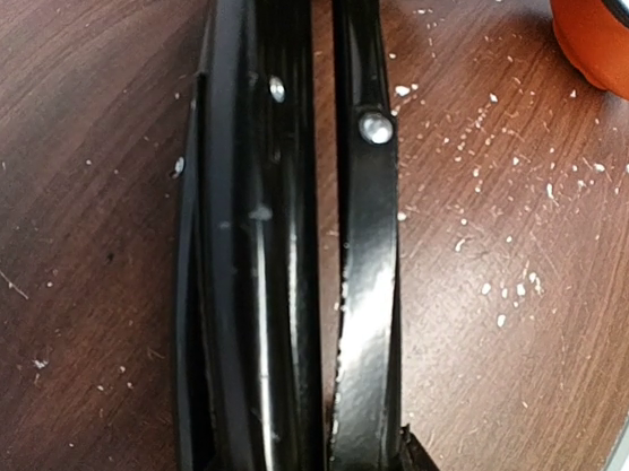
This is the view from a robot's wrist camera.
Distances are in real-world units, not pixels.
The Euclidean distance from the spot at pixel [361, 278] to the spot at pixel [101, 417] measures 8.7 cm.
The spot at pixel [361, 278] sits 7.0 cm from the camera.
The distance from the camera to the spot at pixel [27, 37] is 10.8 cm.
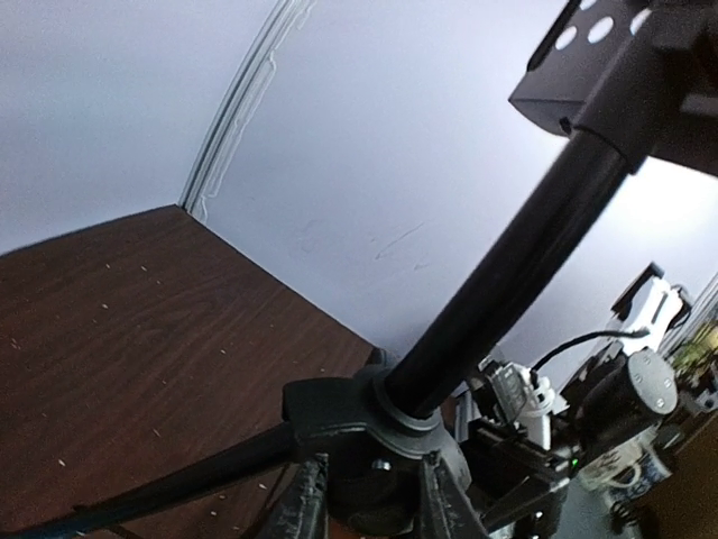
The Euclidean distance from the spot at pixel [652, 446] to the spot at pixel [163, 292] measures 101.2 cm.
The spot at pixel [521, 241] sits 8.5 cm from the camera.
The distance from the camera to the spot at pixel [652, 446] is 63.0 cm.
